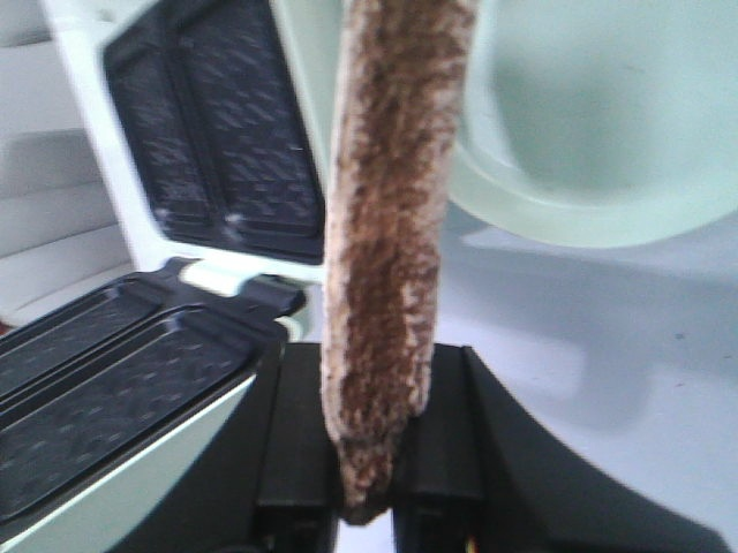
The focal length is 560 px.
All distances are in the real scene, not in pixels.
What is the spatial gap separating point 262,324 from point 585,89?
0.552ft

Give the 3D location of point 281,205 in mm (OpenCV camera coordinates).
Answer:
(-44, -22, 281)

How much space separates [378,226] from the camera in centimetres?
7.9

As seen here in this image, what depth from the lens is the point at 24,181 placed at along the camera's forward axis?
1393 millimetres

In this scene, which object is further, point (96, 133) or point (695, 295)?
point (96, 133)

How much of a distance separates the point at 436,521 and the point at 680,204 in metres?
0.129

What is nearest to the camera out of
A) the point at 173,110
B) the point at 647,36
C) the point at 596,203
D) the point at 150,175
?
the point at 647,36

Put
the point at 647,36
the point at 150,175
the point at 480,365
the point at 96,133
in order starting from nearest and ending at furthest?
the point at 480,365, the point at 647,36, the point at 150,175, the point at 96,133

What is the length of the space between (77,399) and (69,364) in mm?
46

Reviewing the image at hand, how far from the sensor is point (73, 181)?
4.769 feet

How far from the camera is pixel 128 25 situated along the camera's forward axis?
1.112 ft

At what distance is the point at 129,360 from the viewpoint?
28.2 cm

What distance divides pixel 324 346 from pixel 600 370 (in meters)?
0.177

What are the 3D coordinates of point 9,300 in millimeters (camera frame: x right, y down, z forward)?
(-886, 122, 1402)

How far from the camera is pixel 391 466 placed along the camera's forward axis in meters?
0.089

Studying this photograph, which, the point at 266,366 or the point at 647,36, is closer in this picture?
the point at 266,366

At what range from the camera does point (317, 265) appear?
264 mm

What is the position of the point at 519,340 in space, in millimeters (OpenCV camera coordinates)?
(68, 41, 258)

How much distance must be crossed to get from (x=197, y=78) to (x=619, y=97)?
0.215 metres

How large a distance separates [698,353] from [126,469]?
200mm

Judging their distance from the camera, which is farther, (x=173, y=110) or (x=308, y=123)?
(x=173, y=110)

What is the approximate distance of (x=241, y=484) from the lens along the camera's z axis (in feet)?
0.245

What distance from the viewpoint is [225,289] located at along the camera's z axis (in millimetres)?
315
